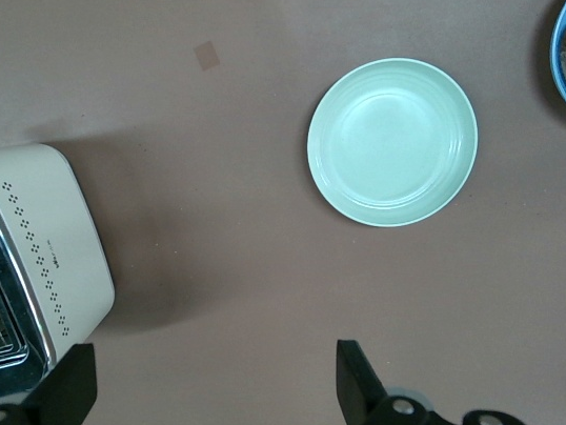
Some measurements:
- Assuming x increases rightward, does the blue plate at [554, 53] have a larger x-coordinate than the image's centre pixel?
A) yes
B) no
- A
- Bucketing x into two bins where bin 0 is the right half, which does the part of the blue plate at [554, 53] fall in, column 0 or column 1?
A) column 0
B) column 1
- A
